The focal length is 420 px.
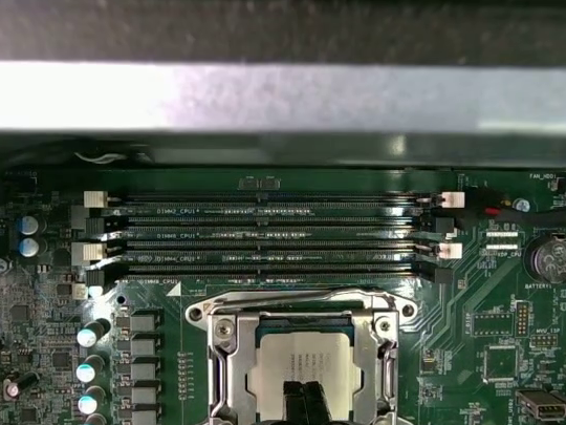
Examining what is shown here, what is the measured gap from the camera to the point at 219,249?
17.8 centimetres

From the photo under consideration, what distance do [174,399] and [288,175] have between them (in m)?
0.110

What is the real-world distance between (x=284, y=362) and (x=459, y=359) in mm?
82

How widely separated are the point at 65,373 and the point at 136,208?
0.079 m

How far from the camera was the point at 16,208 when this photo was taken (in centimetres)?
17.4

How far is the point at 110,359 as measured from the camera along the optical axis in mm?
178

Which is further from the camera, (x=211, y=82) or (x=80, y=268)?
(x=80, y=268)

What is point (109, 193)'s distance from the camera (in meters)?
0.169

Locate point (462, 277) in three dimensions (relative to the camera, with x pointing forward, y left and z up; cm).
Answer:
(18.8, -8.2, -3.0)

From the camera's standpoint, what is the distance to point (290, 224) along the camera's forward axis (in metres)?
0.180

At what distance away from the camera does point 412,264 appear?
0.599 ft

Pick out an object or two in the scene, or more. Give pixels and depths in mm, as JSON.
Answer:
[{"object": "cpu cover", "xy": [234, 358], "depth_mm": 175}, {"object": "green motherboard", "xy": [470, 312], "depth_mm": 188}]

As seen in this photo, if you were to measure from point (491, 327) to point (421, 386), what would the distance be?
0.042 meters

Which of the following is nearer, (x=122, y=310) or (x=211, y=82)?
(x=211, y=82)

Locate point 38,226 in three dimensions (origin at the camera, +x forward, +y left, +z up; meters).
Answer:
(0.168, 0.100, -0.006)

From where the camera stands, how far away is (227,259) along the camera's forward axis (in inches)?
7.04

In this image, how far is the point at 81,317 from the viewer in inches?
6.95
